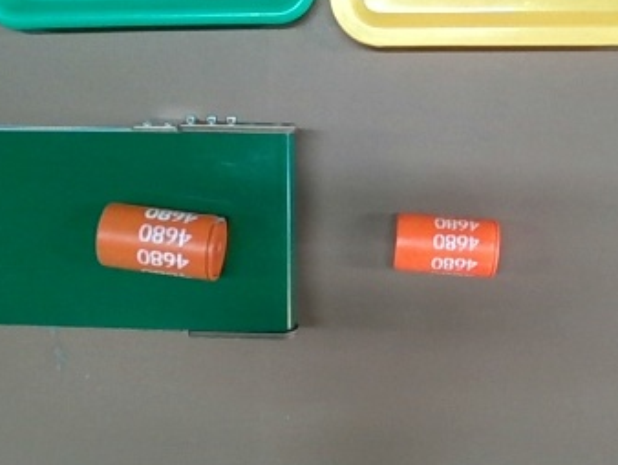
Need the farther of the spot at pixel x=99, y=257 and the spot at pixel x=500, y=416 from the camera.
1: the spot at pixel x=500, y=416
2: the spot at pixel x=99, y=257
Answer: 1
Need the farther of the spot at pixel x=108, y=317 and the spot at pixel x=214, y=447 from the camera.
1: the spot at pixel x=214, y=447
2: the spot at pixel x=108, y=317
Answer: 1
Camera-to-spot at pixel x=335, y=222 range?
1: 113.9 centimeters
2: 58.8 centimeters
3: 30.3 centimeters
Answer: 2
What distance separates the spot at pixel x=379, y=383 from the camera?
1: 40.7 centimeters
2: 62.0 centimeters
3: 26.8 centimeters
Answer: 2
